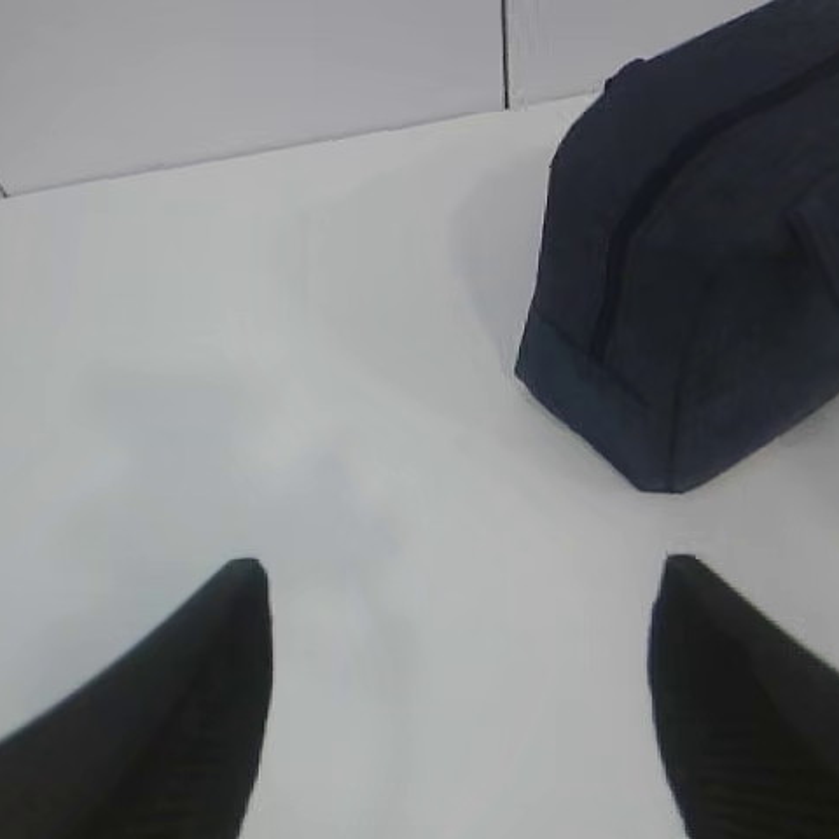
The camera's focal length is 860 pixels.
> Could you tell me the side and height adjustment to line the gripper up with the bag at (764, 193)?
1: 11.9 centimeters left, then 2.8 centimeters down
2: 11.9 centimeters left, then 2.8 centimeters up
3: 11.9 centimeters right, then 2.8 centimeters down
4: 11.9 centimeters right, then 2.8 centimeters up
4
> What is the depth gap between the gripper fingertips and the zipper, along the approach direction only?
1: 42.1 centimeters
2: 27.2 centimeters
2
> Given the gripper's current pointing direction, how far ahead of the fingertips is the bag at (764, 193)?
1: 11.4 centimeters
2: 23.9 centimeters
3: 5.4 centimeters
2
> Must the jaws be moved left so they line up with the zipper?
1: No
2: Yes
1
> Figure out if the end effector must move up or down in its own image frame to point at the zipper.
1: up
2: down
1
